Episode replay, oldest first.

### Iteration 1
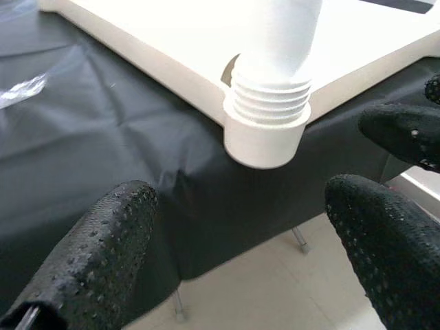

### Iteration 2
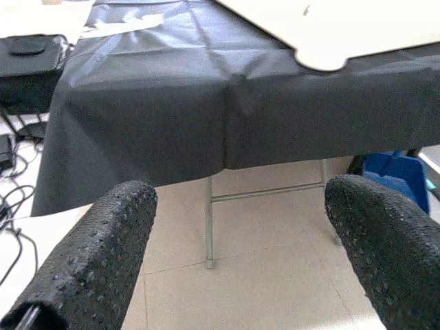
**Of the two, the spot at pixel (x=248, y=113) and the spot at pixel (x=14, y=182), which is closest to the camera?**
spot at pixel (x=248, y=113)

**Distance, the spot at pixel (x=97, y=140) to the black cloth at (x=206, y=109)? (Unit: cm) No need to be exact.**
11

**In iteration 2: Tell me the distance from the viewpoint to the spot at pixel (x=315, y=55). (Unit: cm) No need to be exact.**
29

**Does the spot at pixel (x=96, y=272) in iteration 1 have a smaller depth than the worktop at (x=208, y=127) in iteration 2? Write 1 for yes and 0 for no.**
1

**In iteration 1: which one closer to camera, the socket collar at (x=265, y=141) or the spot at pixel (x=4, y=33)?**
socket collar at (x=265, y=141)

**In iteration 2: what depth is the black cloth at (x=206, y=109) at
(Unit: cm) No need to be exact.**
27

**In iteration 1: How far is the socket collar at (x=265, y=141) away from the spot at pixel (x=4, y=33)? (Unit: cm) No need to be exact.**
36

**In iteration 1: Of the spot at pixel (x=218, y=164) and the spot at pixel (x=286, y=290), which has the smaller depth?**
spot at pixel (x=218, y=164)

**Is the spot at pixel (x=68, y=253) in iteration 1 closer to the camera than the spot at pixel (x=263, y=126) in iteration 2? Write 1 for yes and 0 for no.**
1

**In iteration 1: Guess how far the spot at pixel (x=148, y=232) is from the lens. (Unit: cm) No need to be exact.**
9

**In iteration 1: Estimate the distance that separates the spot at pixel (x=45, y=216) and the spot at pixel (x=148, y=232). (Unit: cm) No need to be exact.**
9

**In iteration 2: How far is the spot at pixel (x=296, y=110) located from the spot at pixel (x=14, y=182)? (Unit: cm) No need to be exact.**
123

